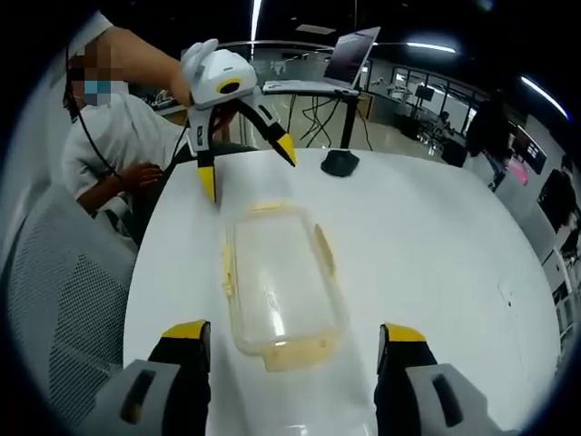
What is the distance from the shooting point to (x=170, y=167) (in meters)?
0.52

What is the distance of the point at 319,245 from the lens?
234 millimetres

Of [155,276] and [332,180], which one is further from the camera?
[332,180]

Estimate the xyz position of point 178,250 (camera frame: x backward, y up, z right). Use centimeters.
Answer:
(-21.4, -2.5, -14.5)

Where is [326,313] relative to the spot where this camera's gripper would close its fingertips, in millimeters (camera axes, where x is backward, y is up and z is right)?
(-48, -27, 23)

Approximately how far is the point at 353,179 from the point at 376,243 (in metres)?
0.16

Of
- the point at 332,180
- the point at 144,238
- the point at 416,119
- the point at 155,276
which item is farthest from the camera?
the point at 416,119

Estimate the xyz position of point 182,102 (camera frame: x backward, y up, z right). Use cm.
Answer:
(-18.7, 17.7, -15.1)

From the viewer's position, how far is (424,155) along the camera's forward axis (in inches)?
97.48

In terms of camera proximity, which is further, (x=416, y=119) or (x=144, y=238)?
(x=416, y=119)

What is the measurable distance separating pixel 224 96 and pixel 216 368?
11.19 inches

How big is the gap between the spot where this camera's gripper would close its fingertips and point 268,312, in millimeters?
62

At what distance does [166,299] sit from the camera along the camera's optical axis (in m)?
0.17

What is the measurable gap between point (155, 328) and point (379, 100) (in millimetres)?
4597

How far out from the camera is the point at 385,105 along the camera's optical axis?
10.373 feet

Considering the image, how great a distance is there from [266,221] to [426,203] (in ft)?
1.05

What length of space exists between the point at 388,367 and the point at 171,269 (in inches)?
9.09

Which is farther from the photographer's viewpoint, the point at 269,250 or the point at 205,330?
the point at 269,250

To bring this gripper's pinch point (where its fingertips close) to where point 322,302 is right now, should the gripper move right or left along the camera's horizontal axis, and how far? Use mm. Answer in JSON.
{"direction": "right", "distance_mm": 21}

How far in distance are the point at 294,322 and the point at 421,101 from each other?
5.00m

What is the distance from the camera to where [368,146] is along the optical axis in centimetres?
227.8

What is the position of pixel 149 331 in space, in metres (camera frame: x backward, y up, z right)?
(-0.140, -0.106, -0.151)

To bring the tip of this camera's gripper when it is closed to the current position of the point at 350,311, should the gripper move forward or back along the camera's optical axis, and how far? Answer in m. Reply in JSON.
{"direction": "forward", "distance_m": 0.050}

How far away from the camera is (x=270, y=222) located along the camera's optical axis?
0.26 m

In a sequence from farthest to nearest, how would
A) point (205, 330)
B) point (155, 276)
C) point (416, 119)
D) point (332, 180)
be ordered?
point (416, 119) > point (332, 180) > point (155, 276) > point (205, 330)

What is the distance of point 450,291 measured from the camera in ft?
0.62

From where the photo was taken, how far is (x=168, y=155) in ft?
1.78
